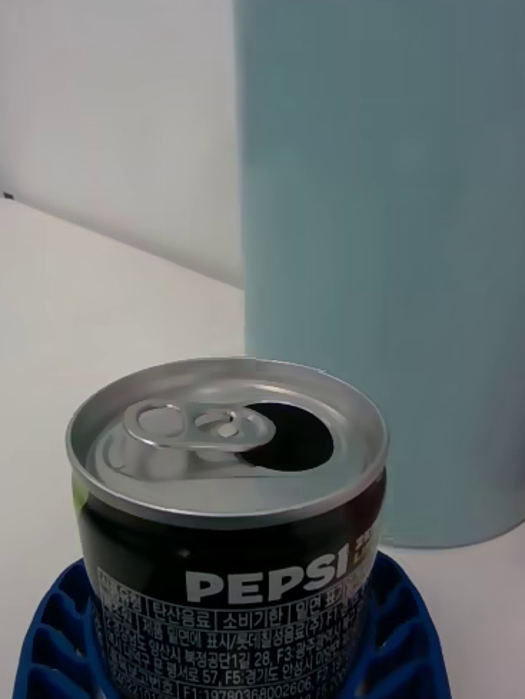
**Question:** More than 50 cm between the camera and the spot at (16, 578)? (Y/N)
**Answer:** N

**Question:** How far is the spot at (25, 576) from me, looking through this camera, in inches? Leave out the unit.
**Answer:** 8.6

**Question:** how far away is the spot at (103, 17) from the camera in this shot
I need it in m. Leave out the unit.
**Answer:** 0.456

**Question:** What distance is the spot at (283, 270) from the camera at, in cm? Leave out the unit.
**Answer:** 20.4

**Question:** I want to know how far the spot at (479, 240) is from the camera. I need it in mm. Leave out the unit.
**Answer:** 167

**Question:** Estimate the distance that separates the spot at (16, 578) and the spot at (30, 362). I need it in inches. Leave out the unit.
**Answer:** 6.9

